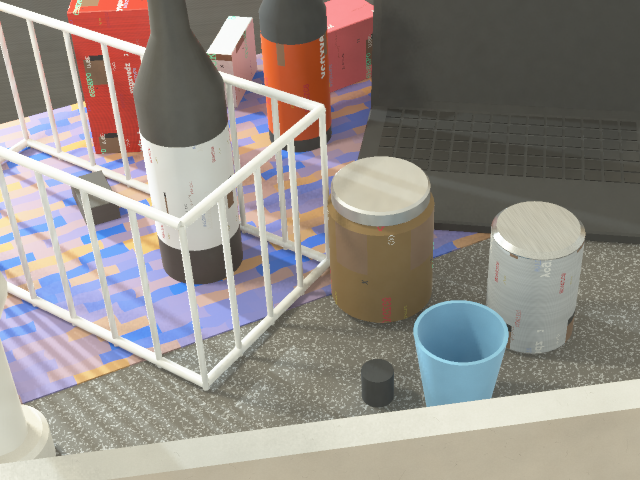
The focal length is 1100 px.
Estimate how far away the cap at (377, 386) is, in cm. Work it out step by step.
Real size ≈ 3.8 cm
Endpoints: (377, 359), (377, 407)
Apparent size = 407 − 359 = 48 px
Depth = focal length × real size ÷ apparent size = 1100 × 3.8 ÷ 48 = 87.1 cm
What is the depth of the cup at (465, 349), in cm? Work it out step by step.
Real size ≈ 6.5 cm
Endpoints: (418, 356), (506, 344)
Apparent size = √((506 − 418)² + (356 − 344)²) = 89 px
Depth = focal length × real size ÷ apparent size = 1100 × 6.5 ÷ 89 = 80.3 cm
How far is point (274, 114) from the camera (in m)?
0.944
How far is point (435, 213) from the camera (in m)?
1.052
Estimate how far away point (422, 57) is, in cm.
118.0
